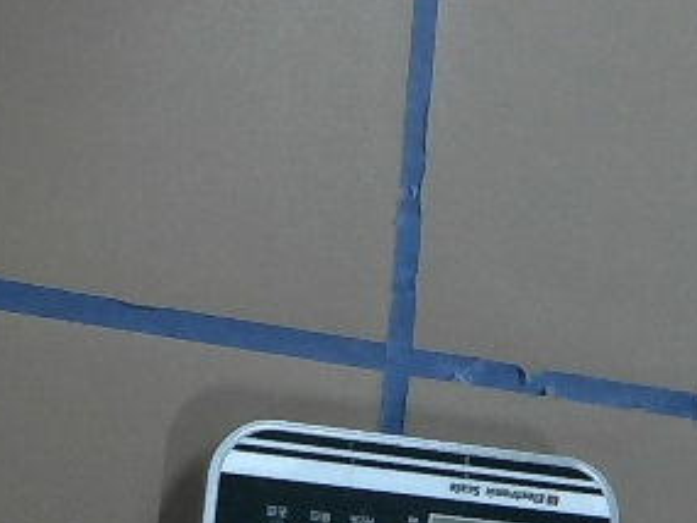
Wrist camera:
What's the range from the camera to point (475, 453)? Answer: It's about 0.397 meters away.
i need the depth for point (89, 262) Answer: Roughly 0.372 meters.
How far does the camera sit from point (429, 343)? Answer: I'd say 0.417 meters.
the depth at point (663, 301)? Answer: It's 0.457 meters away.
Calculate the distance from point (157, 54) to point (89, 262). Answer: Roughly 0.078 meters in a straight line.
